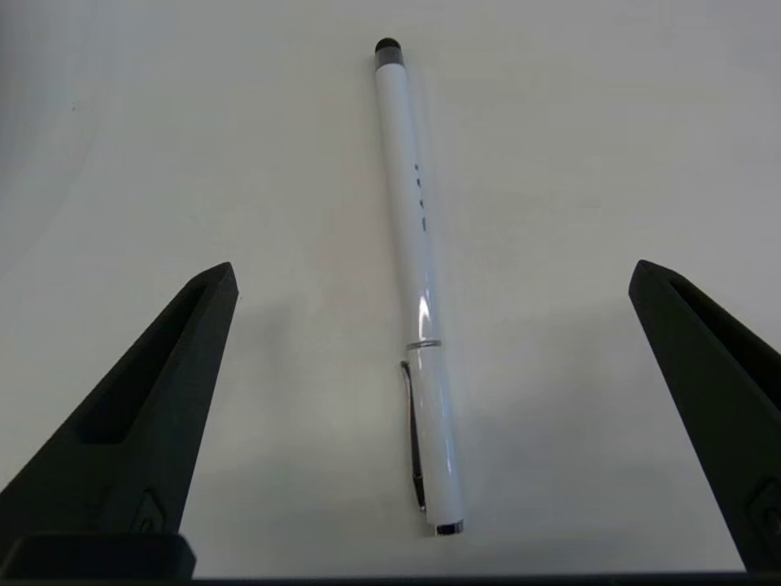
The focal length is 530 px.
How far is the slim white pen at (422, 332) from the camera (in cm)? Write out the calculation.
True size ≈ 14.4 cm
Edge pixels: (388, 38), (446, 533)
Size in the image = √((446 − 388)² + (533 − 38)²) = 498 px
Depth = focal length × true size / size in the image = 530 × 14.4 / 498 = 15.3 cm
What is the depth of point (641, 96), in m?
0.161
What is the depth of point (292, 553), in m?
0.136
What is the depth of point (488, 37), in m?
0.166
